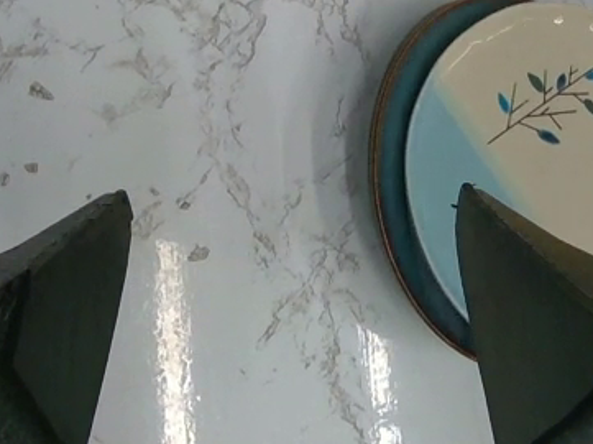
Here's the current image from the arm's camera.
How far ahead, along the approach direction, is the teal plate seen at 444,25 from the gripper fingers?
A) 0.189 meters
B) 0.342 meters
A)
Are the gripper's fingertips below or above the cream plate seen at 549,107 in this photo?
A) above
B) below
B)
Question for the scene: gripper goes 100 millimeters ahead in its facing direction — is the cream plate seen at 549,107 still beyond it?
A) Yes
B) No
A)
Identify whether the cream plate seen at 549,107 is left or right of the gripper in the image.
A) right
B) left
A)
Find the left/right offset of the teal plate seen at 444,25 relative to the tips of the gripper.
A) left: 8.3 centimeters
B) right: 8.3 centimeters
B)
